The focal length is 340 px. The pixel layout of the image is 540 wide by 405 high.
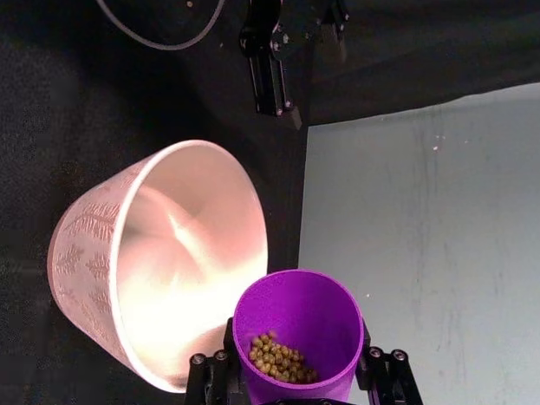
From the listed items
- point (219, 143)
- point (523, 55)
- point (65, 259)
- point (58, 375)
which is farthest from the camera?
point (523, 55)

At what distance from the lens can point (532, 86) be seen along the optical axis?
2.249 ft

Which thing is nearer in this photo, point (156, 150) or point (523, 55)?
point (156, 150)

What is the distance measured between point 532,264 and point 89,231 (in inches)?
28.64

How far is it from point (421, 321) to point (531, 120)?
0.455m

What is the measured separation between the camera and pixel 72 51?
0.205 meters

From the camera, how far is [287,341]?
16.9cm

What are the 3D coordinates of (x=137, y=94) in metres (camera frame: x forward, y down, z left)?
(0.249, -0.079, 0.097)

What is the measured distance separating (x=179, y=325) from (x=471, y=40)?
733mm

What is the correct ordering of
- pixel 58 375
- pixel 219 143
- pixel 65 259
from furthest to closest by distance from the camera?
pixel 219 143, pixel 58 375, pixel 65 259

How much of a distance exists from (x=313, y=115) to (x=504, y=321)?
58.0cm

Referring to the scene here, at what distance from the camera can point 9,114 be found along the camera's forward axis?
0.571ft

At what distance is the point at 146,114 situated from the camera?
0.842 ft

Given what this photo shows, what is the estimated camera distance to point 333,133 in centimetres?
86.0

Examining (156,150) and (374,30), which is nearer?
(156,150)

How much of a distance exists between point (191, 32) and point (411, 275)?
2.005 feet

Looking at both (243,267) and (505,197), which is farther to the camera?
(505,197)

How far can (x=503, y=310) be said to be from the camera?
61.3 centimetres

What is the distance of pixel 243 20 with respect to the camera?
1.262 ft

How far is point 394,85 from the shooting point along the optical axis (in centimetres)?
74.2

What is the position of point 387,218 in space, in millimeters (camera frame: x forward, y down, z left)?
(746, 36, -258)

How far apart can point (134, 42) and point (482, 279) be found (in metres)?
0.688

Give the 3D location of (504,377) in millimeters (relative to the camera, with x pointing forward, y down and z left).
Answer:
(588, 306, -408)
